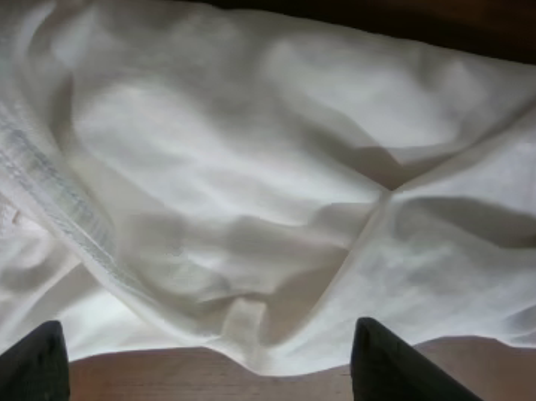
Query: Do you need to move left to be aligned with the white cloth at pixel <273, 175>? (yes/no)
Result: no
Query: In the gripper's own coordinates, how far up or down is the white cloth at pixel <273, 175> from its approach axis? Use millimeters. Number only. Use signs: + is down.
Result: -7
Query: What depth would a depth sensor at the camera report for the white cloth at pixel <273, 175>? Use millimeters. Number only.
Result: 148
